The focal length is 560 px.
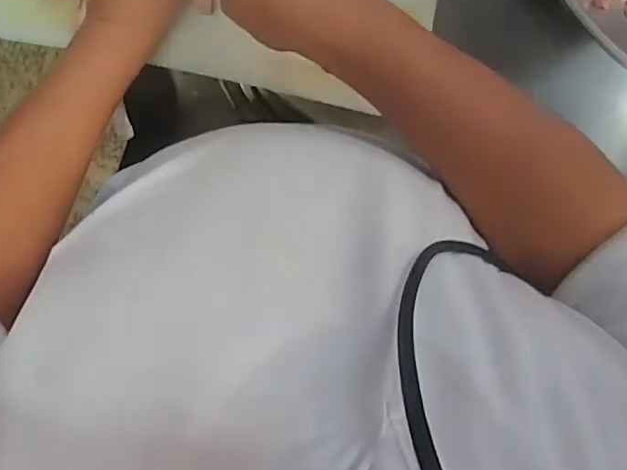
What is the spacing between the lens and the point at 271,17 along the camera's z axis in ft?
1.028

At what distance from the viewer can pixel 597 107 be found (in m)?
0.574

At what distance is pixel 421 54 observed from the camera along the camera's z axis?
0.299 m

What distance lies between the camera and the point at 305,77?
0.474 meters

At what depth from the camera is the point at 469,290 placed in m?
0.232

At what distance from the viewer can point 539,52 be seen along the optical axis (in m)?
0.548

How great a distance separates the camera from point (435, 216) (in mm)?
288
